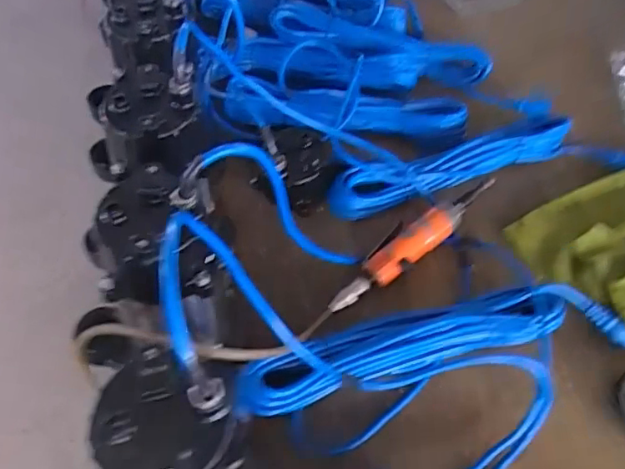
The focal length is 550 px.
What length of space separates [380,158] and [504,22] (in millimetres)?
601

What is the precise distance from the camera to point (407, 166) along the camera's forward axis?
2.361 ft

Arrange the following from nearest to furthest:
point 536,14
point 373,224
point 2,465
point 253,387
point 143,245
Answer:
1. point 143,245
2. point 253,387
3. point 373,224
4. point 536,14
5. point 2,465

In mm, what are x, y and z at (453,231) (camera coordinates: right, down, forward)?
(177, -4, 684)

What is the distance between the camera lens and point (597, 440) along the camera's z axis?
21.81 inches

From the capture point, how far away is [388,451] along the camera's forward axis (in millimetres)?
548

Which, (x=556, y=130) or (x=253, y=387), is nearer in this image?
(x=253, y=387)

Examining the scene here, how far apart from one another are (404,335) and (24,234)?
1915 mm

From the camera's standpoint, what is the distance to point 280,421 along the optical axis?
558mm

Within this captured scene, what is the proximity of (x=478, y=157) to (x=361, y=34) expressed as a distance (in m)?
0.31

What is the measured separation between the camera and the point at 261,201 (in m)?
0.74

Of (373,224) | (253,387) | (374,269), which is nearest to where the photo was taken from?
(253,387)

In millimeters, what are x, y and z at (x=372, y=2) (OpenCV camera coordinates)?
(105, -404, 952)

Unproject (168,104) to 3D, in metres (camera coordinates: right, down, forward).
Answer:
(-0.130, -0.117, 0.493)

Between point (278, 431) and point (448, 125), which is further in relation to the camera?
point (448, 125)

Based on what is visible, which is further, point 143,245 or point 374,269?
point 374,269

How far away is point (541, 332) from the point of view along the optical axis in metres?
0.58

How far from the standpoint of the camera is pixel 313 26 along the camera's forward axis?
35.35 inches

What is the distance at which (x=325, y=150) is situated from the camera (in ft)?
2.36

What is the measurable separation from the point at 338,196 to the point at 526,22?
695mm

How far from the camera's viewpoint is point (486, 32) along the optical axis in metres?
1.13

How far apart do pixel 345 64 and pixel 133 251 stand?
0.54m

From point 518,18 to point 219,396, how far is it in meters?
1.07
